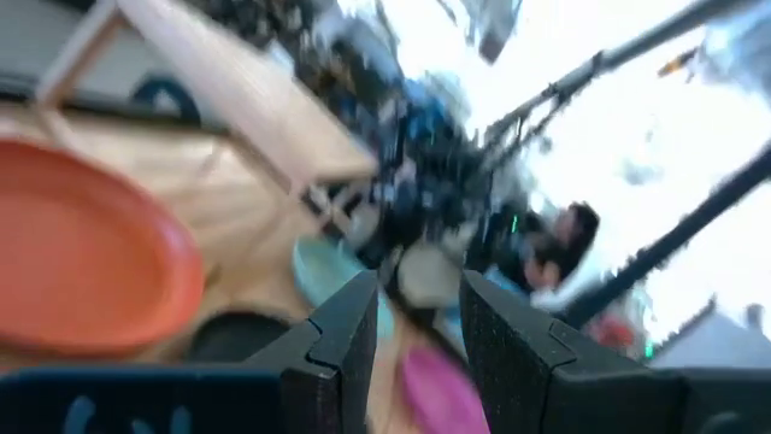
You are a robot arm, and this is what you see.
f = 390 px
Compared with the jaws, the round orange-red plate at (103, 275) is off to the left.
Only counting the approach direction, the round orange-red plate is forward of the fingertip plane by seven inches.
